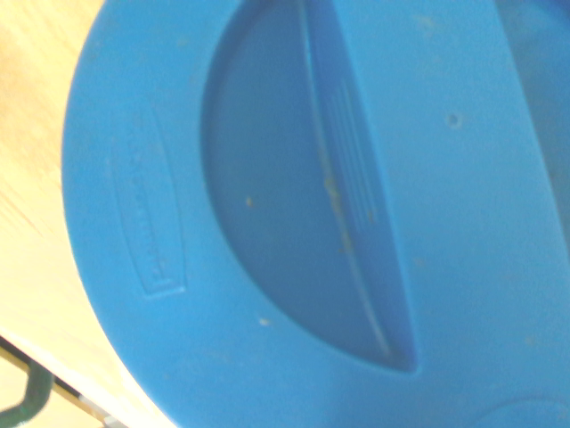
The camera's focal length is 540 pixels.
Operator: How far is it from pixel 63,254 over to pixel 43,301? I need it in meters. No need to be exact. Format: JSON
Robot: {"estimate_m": 0.05}
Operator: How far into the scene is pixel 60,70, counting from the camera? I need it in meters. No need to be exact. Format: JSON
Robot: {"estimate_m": 0.31}
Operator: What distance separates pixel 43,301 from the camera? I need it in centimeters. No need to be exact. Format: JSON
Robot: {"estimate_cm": 41}
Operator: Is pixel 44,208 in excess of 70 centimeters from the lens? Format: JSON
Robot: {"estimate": false}
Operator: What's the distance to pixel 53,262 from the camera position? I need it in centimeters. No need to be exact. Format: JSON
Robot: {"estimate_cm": 39}
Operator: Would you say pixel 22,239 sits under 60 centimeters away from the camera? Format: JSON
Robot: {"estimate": true}
